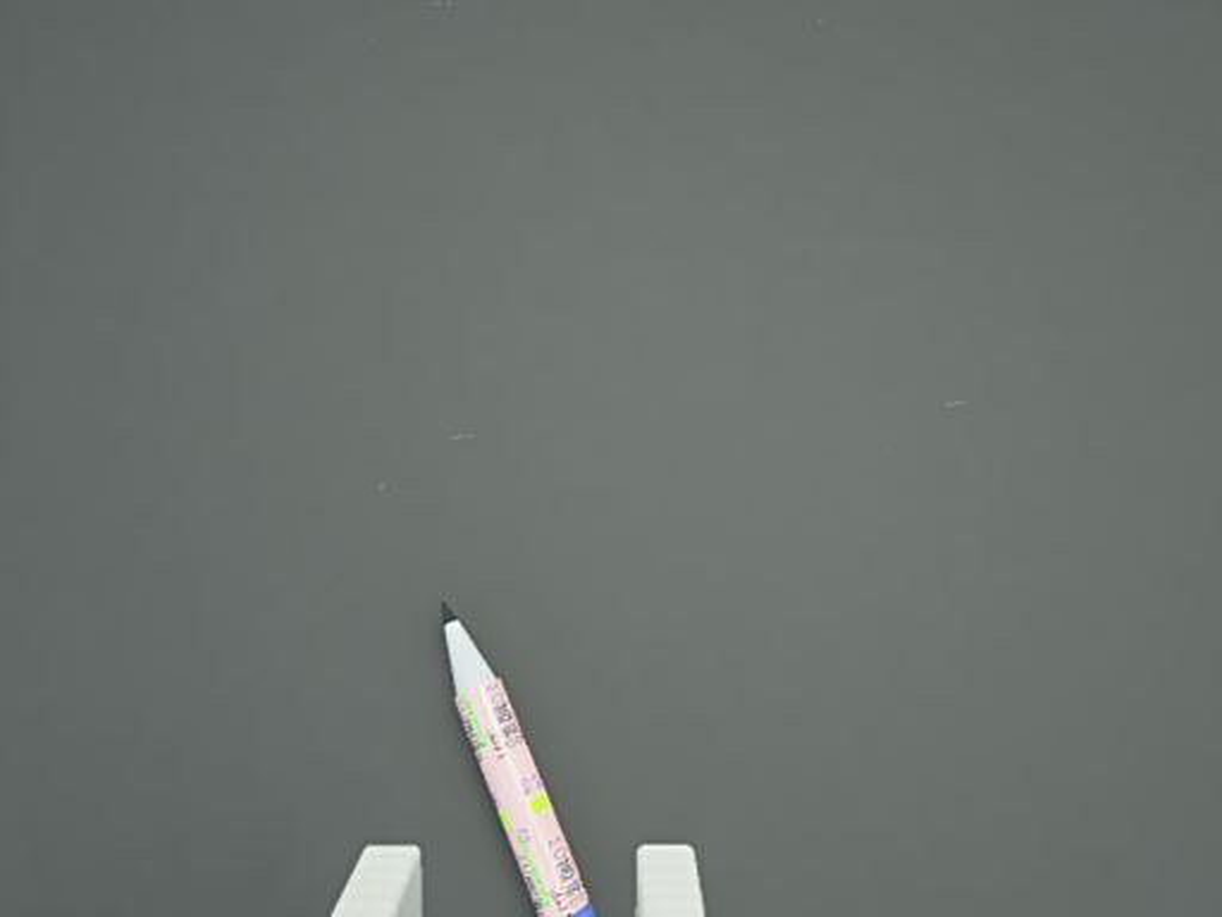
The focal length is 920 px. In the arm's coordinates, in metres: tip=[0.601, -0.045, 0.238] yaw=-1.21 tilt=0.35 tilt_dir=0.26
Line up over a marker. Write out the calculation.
Marker: at (514, 782)
Spot straight below the gripper: (559, 754)
Error right in the image ~ -0.015 m
Error up in the image ~ -0.007 m
Image right, in the arm's axes = (cos(yaw), sin(yaw)) = (cos(-1.21), sin(-1.21)) = (0.353, -0.936)
Image up, in the arm's axes = (-sin(yaw), cos(yaw)) = (0.936, 0.353)
Move = error right * image right + error up * image up = -0.015 * (0.353, -0.936) + (-0.007) * (0.936, 0.353) = (-0.012, 0.012) m
Target = tip + move = (0.601, -0.045) + (-0.012, 0.012) = (0.589, -0.033) m
Length of the move = sqrt((-0.012)**2 + 0.012**2) = 0.017 m
Lined up already (within 0.02 m)? 0.017 < 0.02, so yes
